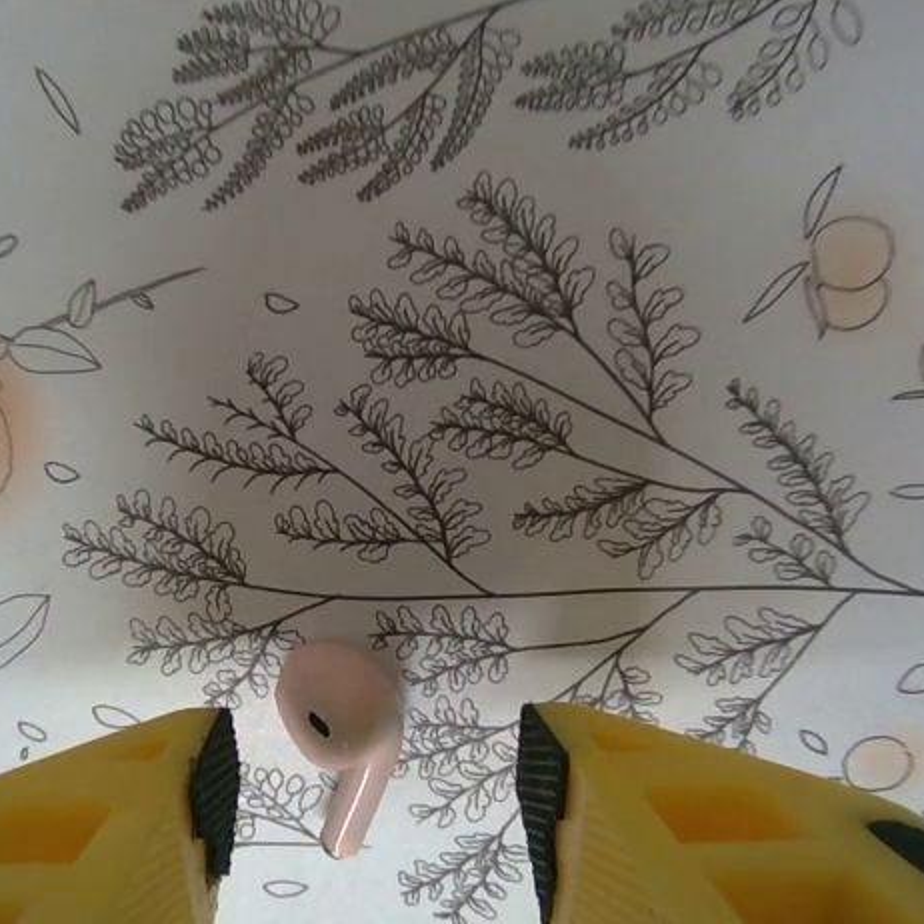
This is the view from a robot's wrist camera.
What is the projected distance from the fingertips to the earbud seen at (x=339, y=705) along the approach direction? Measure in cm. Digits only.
1.1
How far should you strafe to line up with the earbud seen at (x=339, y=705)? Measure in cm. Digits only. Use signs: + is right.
-0.5
